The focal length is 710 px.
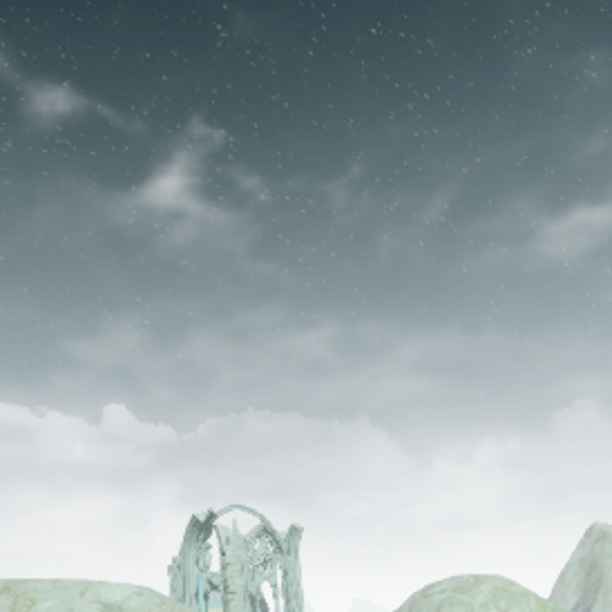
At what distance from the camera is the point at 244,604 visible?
151 feet

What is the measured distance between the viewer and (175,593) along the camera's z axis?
4963 cm

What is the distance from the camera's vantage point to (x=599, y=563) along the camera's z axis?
6704 cm

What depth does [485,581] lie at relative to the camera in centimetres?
2625

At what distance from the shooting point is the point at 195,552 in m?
51.5

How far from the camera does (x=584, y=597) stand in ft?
212

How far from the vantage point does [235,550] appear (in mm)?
47233
